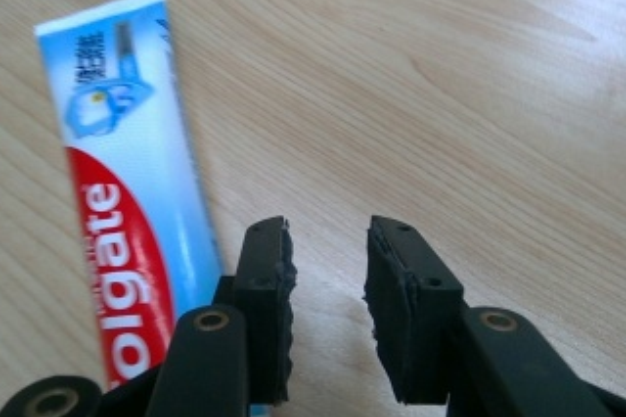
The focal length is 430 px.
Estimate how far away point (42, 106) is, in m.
0.183
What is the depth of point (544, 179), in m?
0.151
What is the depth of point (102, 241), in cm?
12.4
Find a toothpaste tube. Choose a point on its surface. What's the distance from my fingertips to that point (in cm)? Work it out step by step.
Where the fingertips would meet: at (324, 251), depth ≈ 11.2 cm
Toothpaste tube: at (106, 46), depth ≈ 17.0 cm
Forward = object depth - fingertip depth = 17.0 - 11.2 = 5.8 cm
Right of the fingertips ≈ -8.3 cm
Down from the fingertips ≈ -7.9 cm
Straight-line distance = √(forward² + right² + down²) = √(5.8² + (-8.3)² + (-7.9)²) = 12.8 cm
